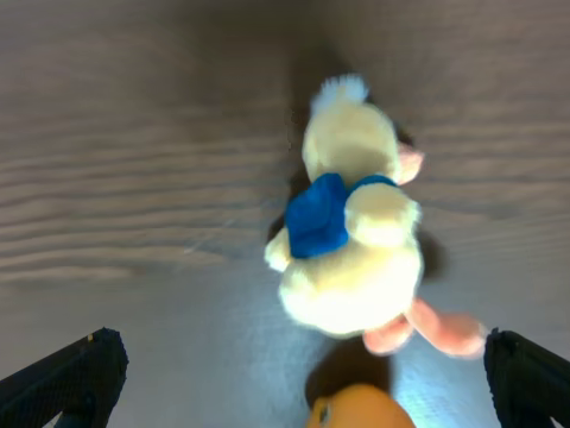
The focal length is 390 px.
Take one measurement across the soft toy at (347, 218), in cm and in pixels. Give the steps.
Real size ≈ 14.2 cm
Edges: (311, 112), (393, 349)
Size in the image = √((393 - 311)² + (349 - 112)²) = 251 px
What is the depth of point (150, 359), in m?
0.245
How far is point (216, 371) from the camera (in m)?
0.245
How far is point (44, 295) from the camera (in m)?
0.241
